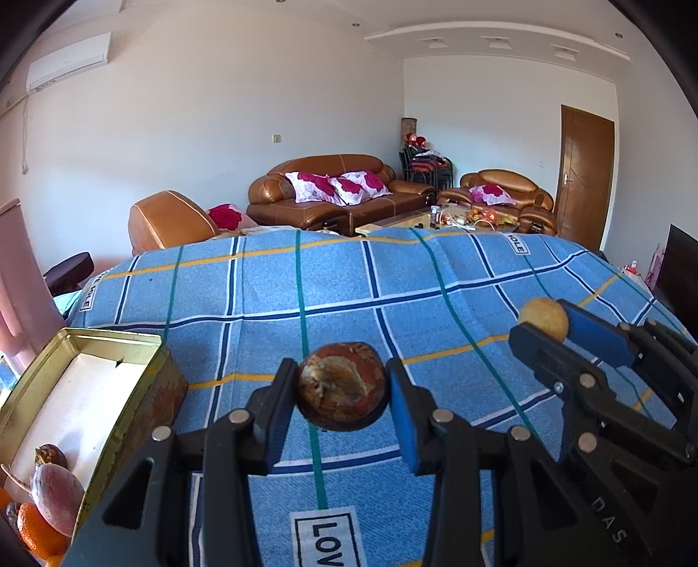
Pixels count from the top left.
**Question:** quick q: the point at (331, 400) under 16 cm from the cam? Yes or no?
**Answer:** yes

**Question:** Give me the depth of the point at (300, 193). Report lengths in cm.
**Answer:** 220.6 cm

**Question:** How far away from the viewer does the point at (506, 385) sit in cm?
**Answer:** 18.4 cm

